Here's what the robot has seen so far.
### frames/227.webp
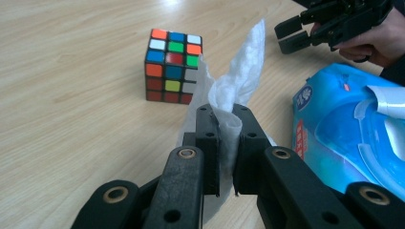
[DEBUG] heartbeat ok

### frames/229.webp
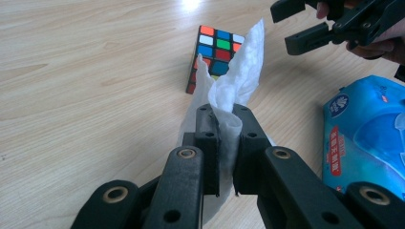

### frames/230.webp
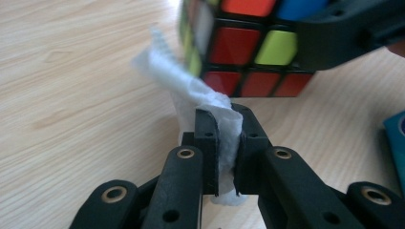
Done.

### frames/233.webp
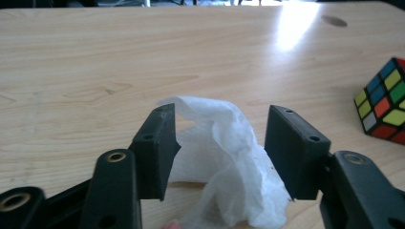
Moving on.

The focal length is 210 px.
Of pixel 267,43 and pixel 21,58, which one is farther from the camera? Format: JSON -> {"result": "pixel 267,43"}
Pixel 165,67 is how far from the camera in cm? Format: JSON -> {"result_cm": 23.8}
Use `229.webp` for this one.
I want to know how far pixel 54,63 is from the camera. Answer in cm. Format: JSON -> {"result_cm": 22.6}
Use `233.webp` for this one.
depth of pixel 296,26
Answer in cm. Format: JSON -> {"result_cm": 35.8}
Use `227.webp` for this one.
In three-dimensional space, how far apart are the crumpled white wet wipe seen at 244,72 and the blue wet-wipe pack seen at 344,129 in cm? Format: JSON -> {"result_cm": 12.9}
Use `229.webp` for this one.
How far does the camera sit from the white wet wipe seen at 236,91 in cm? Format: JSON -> {"result_cm": 10.3}
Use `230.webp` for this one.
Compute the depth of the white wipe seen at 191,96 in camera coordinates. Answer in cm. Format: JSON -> {"result_cm": 9.6}
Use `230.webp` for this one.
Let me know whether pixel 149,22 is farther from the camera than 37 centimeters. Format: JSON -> {"result": false}
